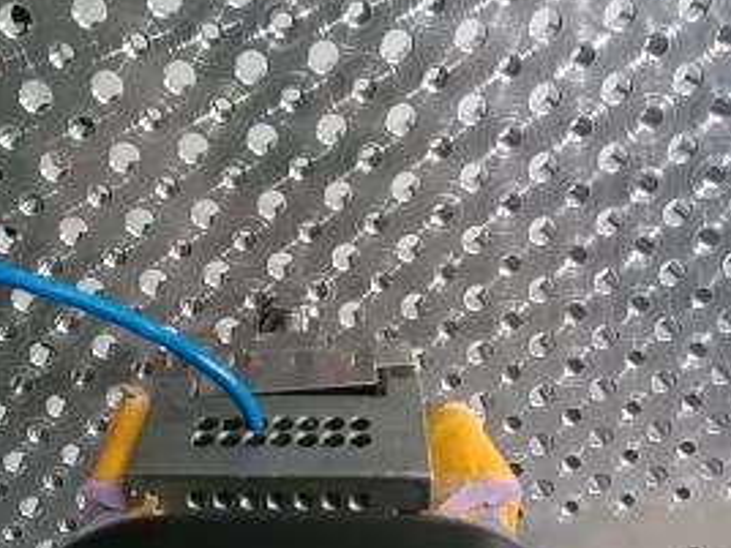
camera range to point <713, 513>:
12 in.
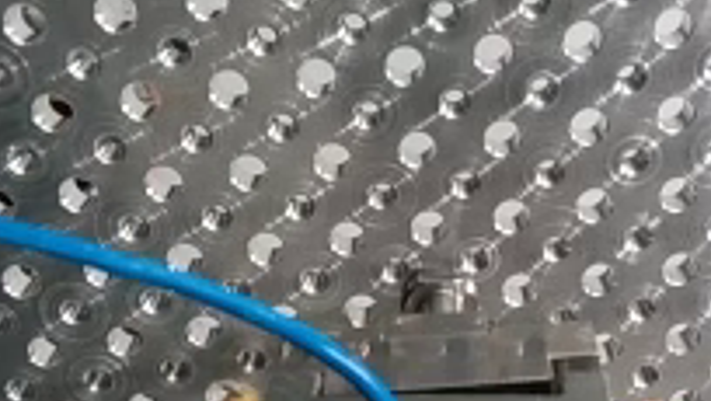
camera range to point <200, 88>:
10 in.
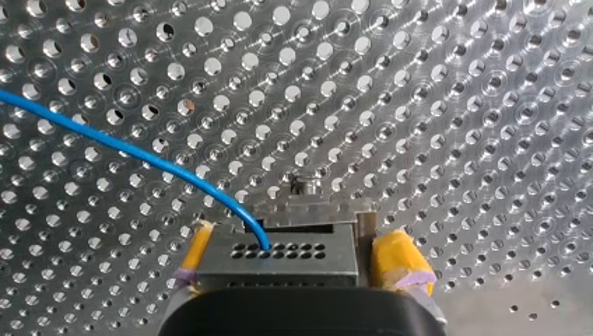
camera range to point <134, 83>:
9 in.
